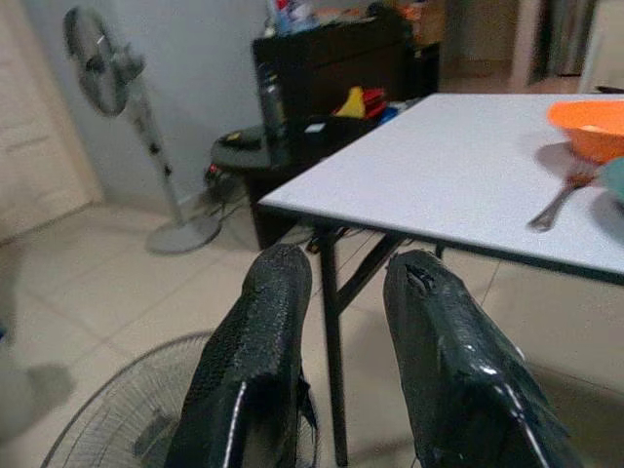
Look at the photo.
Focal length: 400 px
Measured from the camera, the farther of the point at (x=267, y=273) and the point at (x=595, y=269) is the point at (x=595, y=269).
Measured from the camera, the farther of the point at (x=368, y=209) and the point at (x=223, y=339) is the point at (x=368, y=209).
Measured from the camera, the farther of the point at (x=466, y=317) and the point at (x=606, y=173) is the point at (x=606, y=173).
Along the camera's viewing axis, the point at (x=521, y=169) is 56 centimeters out.
